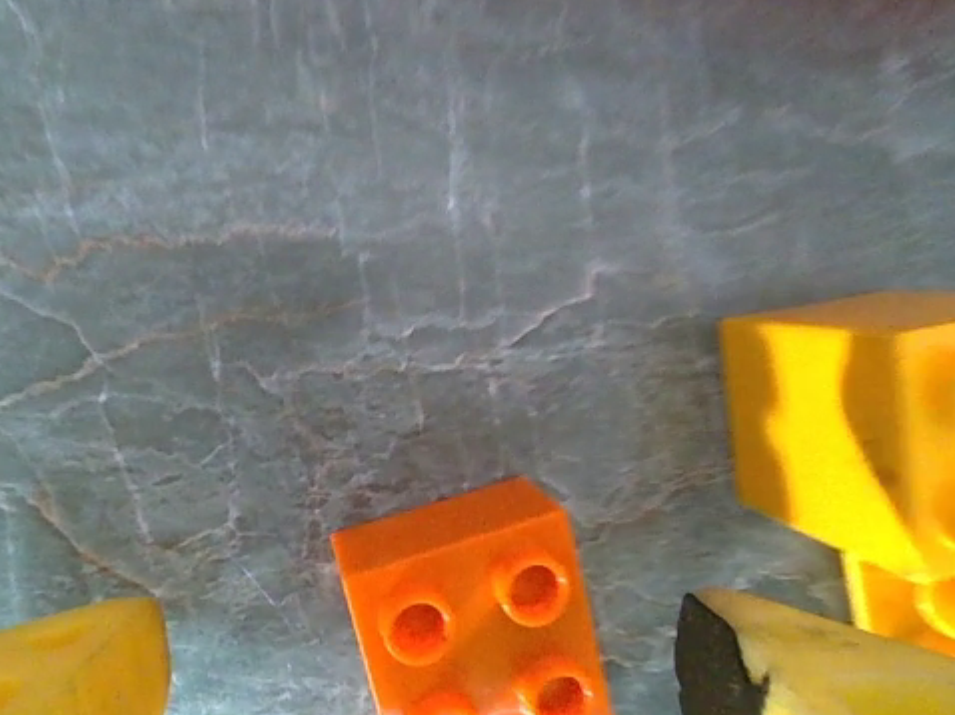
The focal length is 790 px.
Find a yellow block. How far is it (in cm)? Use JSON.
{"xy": [892, 412], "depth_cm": 9.6}
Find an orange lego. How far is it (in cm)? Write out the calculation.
Pixel: (466, 596)
Endpoints: (377, 698), (593, 642)
Apparent size = √((593 − 377)² + (698 − 642)²) = 223 px
Actual size ≈ 3.1 cm
Depth = focal length × actual size ÷ apparent size = 790 × 3.1 ÷ 223 = 11.0 cm
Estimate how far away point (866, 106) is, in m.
0.13
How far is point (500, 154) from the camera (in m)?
0.12
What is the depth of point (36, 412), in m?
0.11
